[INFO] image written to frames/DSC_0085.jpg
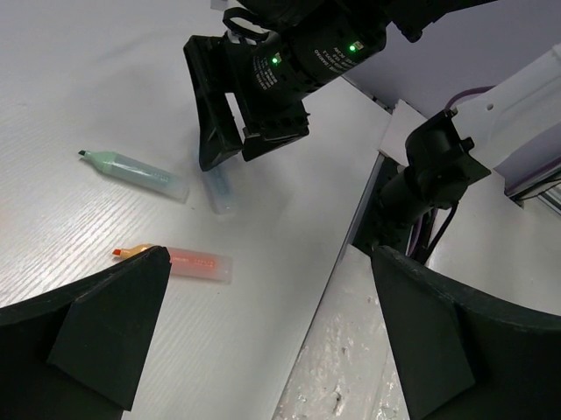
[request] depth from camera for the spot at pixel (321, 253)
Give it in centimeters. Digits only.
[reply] 39.5
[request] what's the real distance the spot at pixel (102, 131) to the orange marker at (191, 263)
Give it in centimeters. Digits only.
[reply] 16.8
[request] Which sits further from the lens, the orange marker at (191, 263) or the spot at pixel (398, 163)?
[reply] spot at pixel (398, 163)
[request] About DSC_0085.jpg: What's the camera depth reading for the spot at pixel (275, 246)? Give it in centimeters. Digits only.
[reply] 37.1
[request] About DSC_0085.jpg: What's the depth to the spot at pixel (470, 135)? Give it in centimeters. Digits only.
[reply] 34.8
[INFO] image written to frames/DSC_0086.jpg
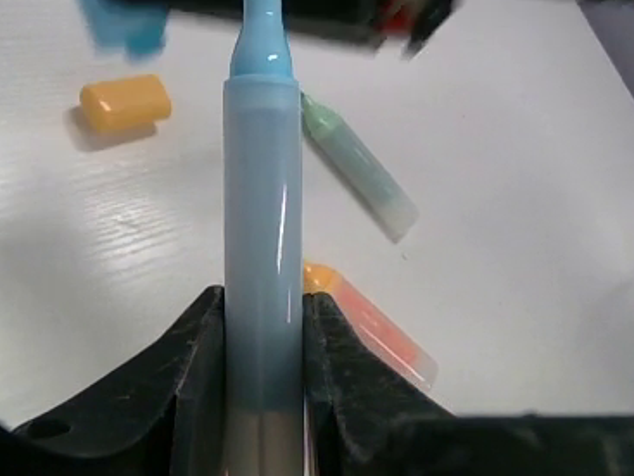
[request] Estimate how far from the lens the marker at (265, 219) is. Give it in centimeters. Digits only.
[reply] 12.0
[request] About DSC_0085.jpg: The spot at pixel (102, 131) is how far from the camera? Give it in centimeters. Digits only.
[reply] 34.7
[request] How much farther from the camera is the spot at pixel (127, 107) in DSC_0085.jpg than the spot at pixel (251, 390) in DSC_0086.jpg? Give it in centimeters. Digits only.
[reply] 26.1
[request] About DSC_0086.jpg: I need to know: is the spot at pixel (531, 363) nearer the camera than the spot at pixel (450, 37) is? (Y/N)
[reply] Y.
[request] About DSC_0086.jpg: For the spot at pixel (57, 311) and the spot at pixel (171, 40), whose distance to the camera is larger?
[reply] spot at pixel (171, 40)
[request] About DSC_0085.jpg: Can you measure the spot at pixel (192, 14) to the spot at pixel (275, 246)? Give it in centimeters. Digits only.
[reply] 39.5
